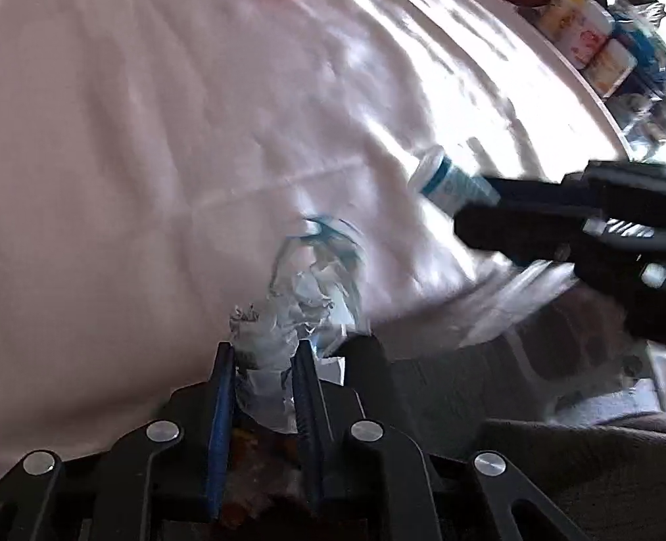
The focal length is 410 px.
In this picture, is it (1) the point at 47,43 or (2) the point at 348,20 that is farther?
(2) the point at 348,20

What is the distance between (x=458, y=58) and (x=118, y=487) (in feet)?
1.191

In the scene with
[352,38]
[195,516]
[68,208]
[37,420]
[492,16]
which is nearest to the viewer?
[195,516]

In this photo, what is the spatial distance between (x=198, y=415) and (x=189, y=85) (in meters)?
0.174

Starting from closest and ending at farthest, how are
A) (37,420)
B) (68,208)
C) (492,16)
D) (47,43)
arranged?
(37,420)
(68,208)
(47,43)
(492,16)

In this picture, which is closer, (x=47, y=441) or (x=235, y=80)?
(x=47, y=441)

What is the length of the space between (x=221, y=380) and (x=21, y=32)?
252 mm

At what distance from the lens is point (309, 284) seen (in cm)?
12.5

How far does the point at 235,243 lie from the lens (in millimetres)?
159

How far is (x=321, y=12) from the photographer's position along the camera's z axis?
267mm

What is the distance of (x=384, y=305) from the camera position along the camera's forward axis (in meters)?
0.175

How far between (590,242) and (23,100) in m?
0.251

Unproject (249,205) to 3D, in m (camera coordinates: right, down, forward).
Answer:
(-0.035, -0.028, 0.169)

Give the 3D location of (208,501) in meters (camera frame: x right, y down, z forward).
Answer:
(-0.021, 0.043, 0.063)

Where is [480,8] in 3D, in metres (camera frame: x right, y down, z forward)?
(0.199, -0.316, 0.403)

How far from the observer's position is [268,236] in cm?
16.6

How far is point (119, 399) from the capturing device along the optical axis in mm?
121

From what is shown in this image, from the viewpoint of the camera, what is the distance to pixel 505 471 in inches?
2.75

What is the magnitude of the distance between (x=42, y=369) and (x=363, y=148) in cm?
18.3

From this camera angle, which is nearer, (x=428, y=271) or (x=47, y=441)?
(x=47, y=441)

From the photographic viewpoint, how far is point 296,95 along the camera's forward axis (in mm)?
211

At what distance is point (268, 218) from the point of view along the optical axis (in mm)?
170

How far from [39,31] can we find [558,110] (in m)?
0.446
